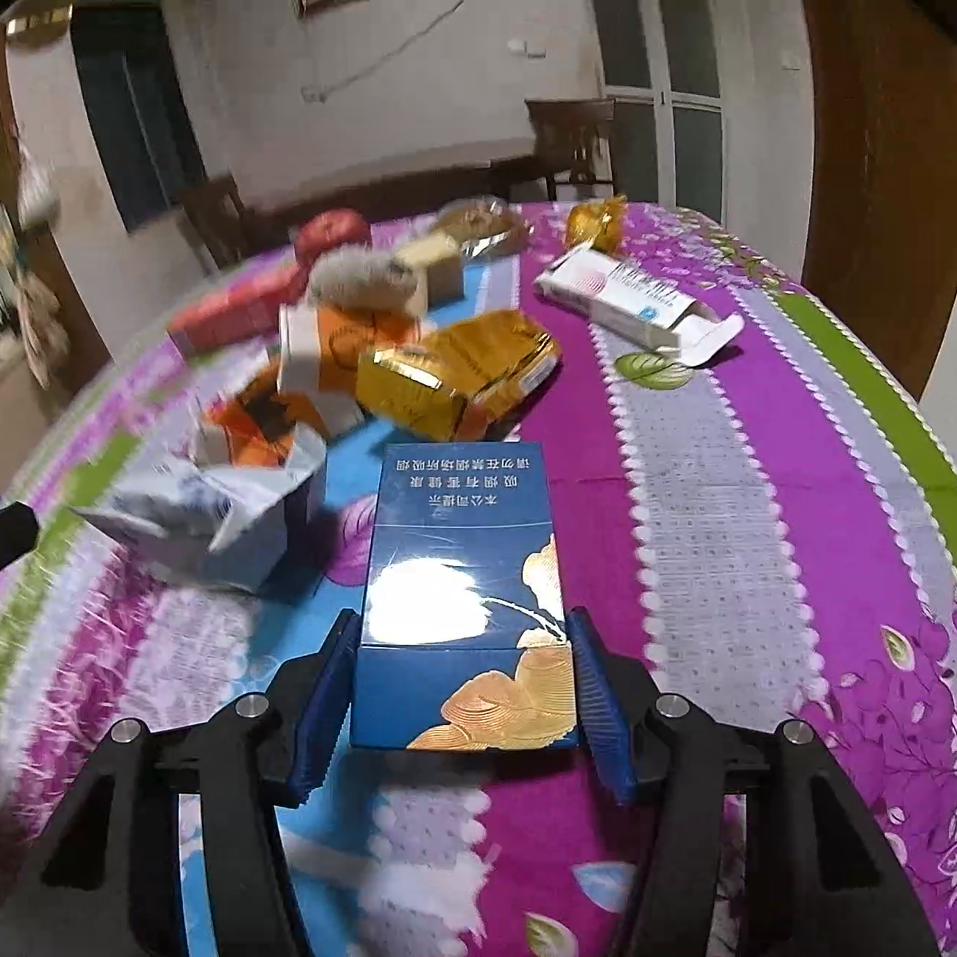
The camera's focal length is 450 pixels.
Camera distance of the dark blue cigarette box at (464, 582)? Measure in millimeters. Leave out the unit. 130
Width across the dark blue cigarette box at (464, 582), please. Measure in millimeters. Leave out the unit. 55
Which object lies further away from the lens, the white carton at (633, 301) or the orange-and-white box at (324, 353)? white carton
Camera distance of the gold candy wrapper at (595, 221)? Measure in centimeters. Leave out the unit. 35.2
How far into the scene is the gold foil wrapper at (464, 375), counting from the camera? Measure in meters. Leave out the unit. 0.192
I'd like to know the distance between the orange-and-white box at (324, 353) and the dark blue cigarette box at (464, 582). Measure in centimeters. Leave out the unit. 13.1
